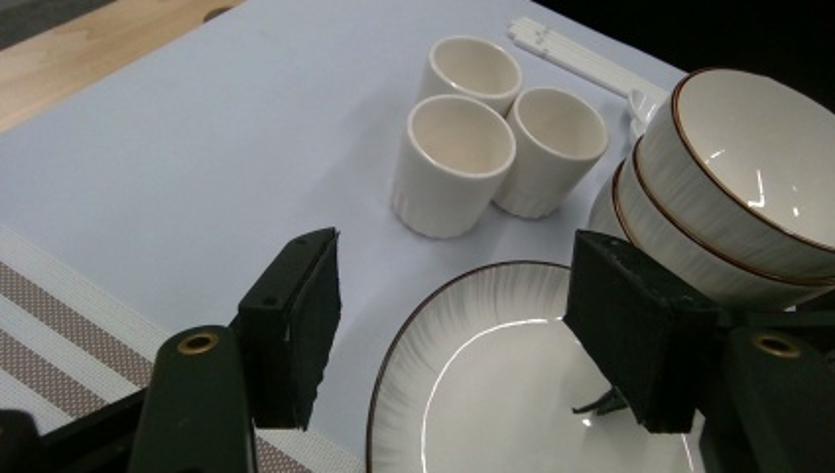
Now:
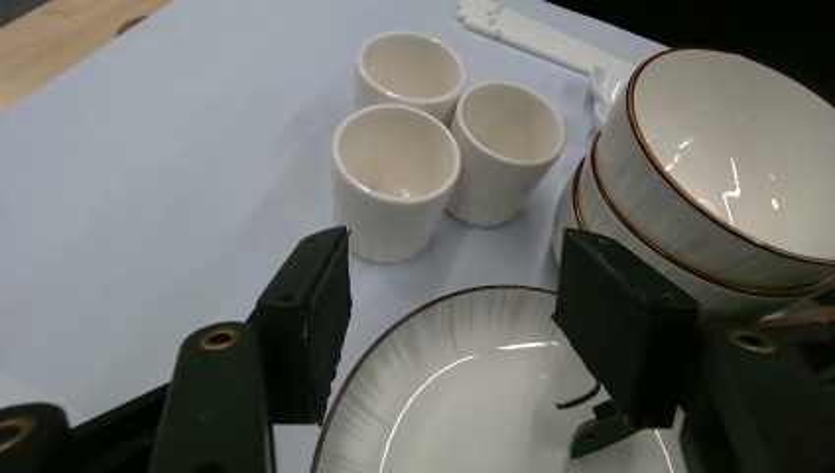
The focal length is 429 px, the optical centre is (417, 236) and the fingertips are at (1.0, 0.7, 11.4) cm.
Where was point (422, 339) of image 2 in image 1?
[469, 300]
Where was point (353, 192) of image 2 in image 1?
[420, 163]
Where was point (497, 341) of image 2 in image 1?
[534, 311]
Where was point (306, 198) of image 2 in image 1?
[366, 175]
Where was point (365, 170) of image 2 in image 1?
[432, 148]
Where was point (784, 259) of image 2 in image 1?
[811, 248]
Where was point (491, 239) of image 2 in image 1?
[529, 229]
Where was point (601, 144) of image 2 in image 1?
[642, 146]
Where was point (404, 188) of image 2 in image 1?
[464, 166]
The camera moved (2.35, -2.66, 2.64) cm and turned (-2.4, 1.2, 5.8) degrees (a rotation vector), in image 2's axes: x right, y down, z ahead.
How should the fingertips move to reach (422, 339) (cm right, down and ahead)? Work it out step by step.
In image 1: (469, 300)
Lens distortion: small
Without the rotation = (469, 300) rotated by (2.4, -1.2, -5.8) degrees = (465, 277)
Shift in y = 277 - 339 = -62 px
Pixels from centre = 277 - 236 = 41 px
Depth = (focal length * move down - pixels from centre * move ahead) / shift = (429 * (-2.66) - 41 * 2.64) / (-62) = (-1141.14 - 108.24) / (-62) = -1249.38 / (-62) = 20.2 cm
Right of the camera = (x - centre x) * depth / focal length = (422 - 417) * 20.2 / 429 = 0.2 cm
Down from the camera = (y - centre y) * depth / focal length = (339 - 236) * 20.2 / 429 = 4.8 cm
Offset = (right, down, depth) - fingertips = (0.2, 4.8, 20.2) - (1.0, 0.7, 11.4) = (-0.8, 4.1, 8.8) cm
Between the fingers? no
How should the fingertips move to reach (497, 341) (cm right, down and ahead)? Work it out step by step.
In image 1: (534, 311)
Lens distortion: small
Without the rotation = (534, 311) rotated by (2.4, -1.2, -5.8) degrees = (530, 281)
Shift in y = 281 - 341 = -60 px
Pixels from centre = 281 - 236 = 45 px
Depth = (focal length * move down - pixels from centre * move ahead) / shift = (429 * (-2.66) - 45 * 2.64) / (-60) = (-1141.14 - 118.8) / (-60) = -1259.94 / (-60) = 21.0 cm
Right of the camera = (x - centre x) * depth / focal length = (497 - 417) * 21.0 / 429 = 3.9 cm
Down from the camera = (y - centre y) * depth / focal length = (341 - 236) * 21.0 / 429 = 5.1 cm
Offset = (right, down, depth) - fingertips = (3.9, 5.1, 21.0) - (1.0, 0.7, 11.4) = (2.9, 4.4, 9.6) cm
Between the fingers? no
